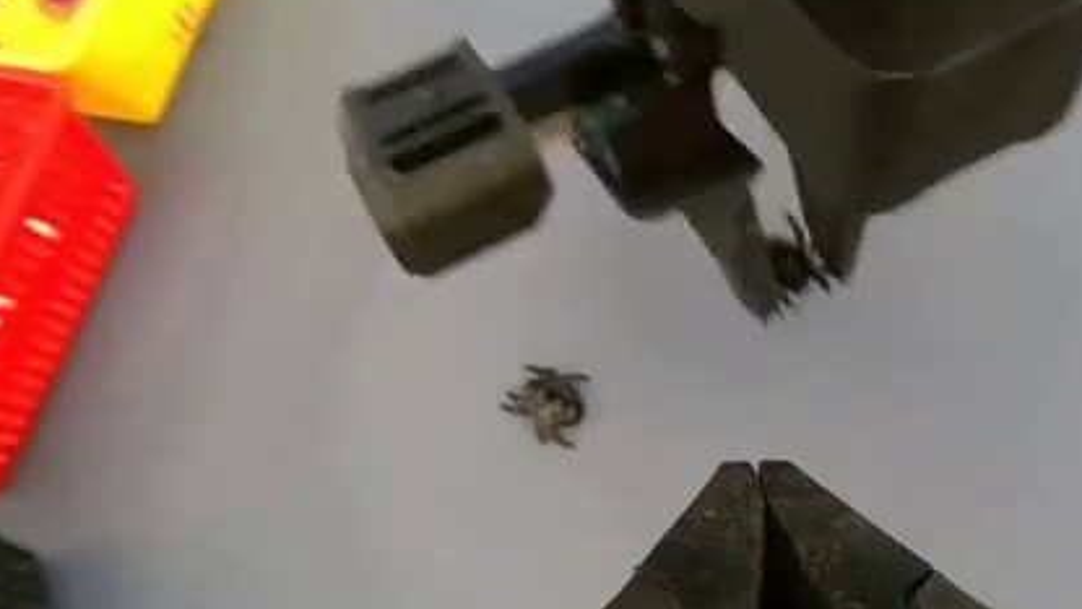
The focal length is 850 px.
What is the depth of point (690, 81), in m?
0.165
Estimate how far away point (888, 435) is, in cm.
27.3
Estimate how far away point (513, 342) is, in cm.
29.6
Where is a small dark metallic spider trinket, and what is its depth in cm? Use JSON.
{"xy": [547, 399], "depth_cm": 28.7}
